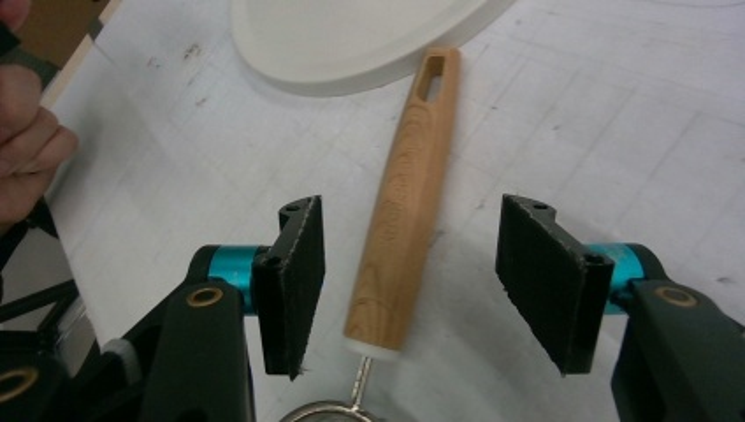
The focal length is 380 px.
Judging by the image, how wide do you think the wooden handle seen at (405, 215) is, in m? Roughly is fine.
0.02 meters.

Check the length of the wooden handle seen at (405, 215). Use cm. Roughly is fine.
12 centimeters.

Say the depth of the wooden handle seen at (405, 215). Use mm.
139 millimeters.

